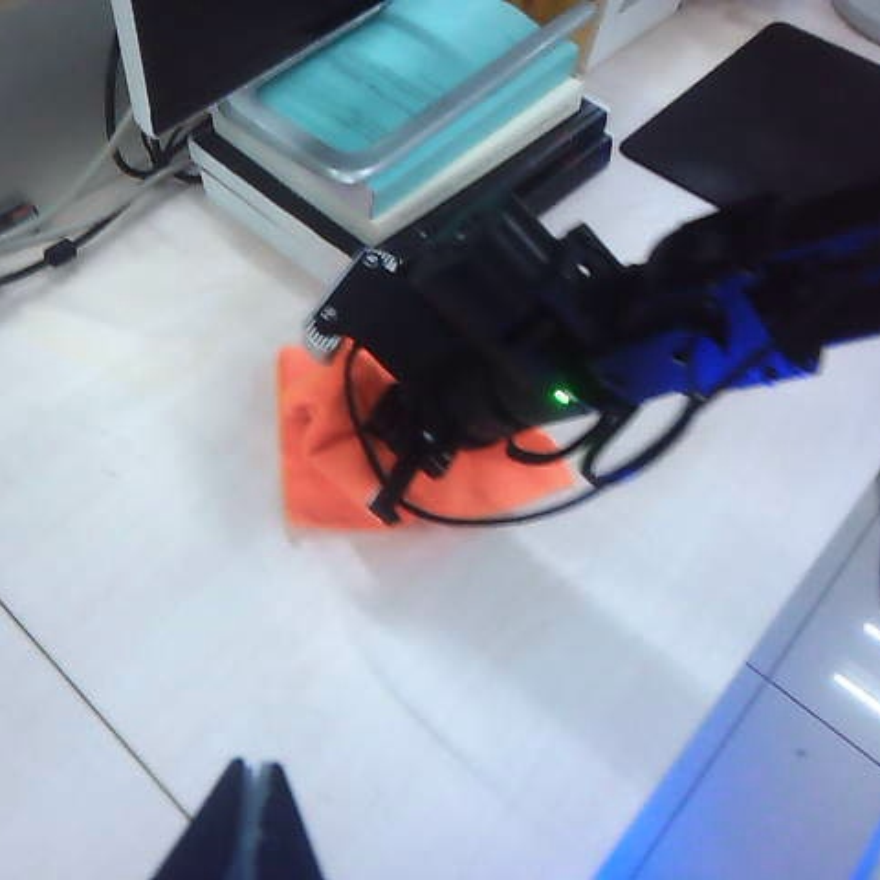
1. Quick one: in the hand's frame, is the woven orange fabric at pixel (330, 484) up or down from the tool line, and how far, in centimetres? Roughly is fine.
19 centimetres down
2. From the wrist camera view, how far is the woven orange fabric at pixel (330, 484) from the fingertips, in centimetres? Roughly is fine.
42 centimetres
